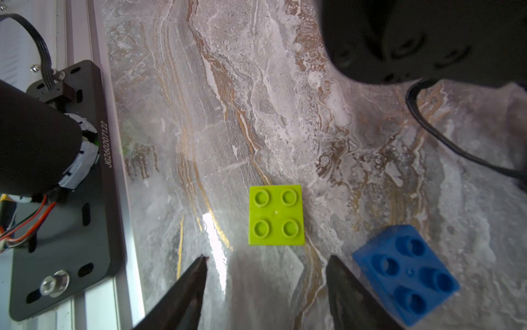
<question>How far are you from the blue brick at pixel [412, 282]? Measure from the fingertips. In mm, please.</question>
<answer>I estimate 72 mm.</answer>
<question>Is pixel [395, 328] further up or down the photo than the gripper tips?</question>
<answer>Pixel [395, 328] is further down in the photo.</answer>
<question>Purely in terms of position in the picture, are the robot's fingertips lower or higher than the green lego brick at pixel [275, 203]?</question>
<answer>In the picture, the robot's fingertips appear lower than the green lego brick at pixel [275, 203].</answer>
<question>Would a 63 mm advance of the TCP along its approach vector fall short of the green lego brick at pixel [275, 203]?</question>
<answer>no</answer>
